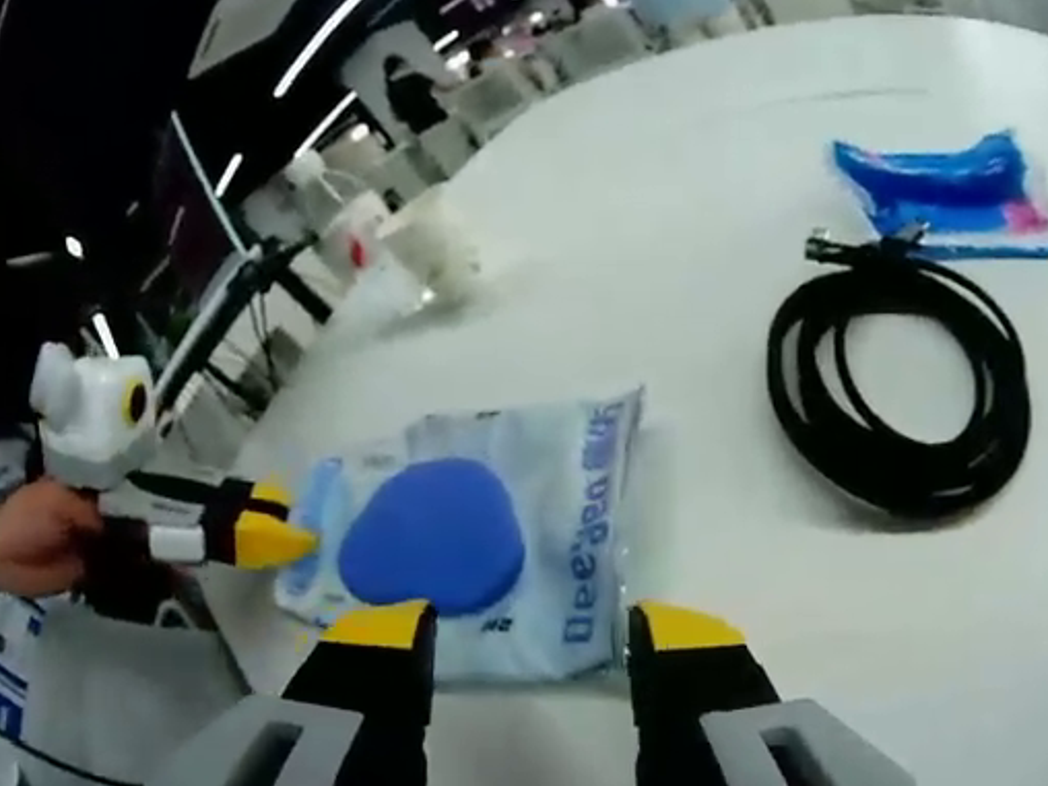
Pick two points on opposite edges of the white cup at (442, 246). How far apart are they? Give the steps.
Actual size ≈ 4.8 cm
Endpoints: (410, 271), (463, 231)
Apparent size = √((463 - 410)² + (271 - 231)²) = 66 px
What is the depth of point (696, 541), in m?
0.128
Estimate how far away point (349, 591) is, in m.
0.181
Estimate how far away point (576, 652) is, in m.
0.116
